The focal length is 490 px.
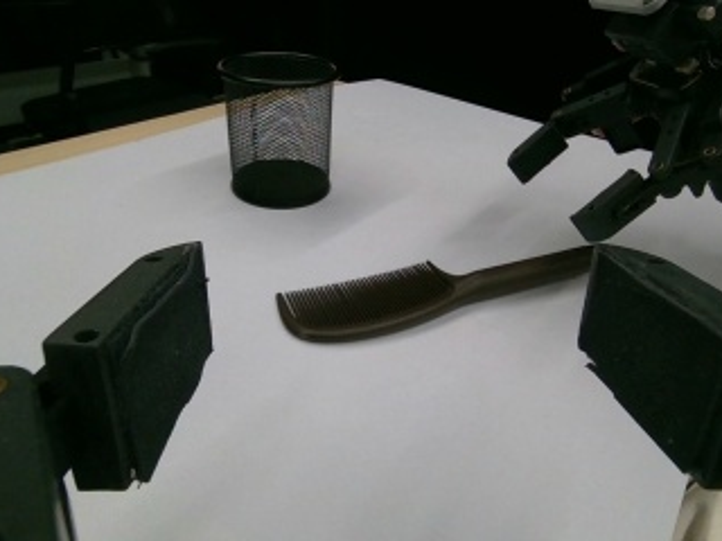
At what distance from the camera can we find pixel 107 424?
2.75 inches

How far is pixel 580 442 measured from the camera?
22.6 cm

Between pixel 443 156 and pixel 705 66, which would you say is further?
pixel 443 156

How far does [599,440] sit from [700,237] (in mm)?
270

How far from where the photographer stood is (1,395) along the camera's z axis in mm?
63

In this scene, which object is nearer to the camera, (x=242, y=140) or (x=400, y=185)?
(x=242, y=140)

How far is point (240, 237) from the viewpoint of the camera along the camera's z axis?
0.346m

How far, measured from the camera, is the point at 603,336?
3.78 inches

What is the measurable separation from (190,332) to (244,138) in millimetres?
291

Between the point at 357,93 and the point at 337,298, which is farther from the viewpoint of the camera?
the point at 357,93

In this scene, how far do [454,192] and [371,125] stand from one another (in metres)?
0.177

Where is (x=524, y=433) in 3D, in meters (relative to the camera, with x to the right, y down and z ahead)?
(0.077, 0.077, 0.228)

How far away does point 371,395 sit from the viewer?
0.783 ft

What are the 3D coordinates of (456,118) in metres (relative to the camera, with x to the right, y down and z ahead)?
(0.120, -0.191, 0.612)

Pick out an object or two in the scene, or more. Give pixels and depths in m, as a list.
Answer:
- comb (382, 298): 0.295 m

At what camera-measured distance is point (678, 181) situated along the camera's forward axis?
247 mm

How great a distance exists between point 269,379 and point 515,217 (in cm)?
26.0

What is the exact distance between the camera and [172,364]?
0.086m
